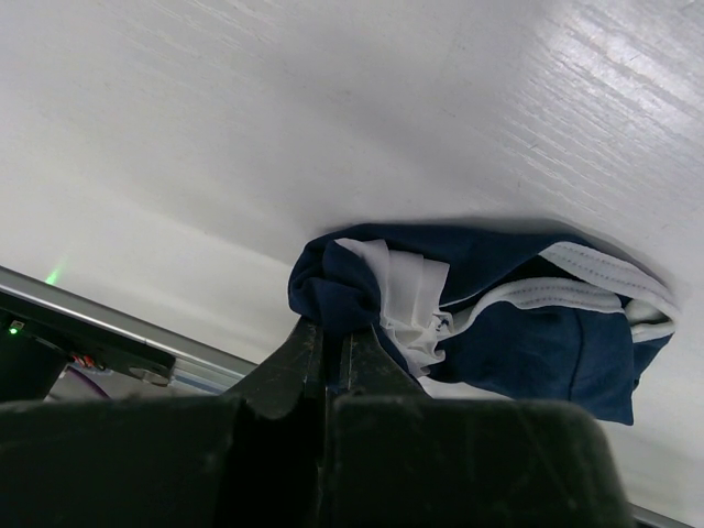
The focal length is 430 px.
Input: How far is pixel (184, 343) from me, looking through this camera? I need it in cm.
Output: 28
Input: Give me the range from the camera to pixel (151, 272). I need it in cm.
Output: 20
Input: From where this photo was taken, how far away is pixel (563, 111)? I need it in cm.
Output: 9
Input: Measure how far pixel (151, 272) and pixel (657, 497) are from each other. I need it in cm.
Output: 37
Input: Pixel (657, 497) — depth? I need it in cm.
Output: 31
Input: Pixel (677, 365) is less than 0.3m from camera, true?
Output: yes
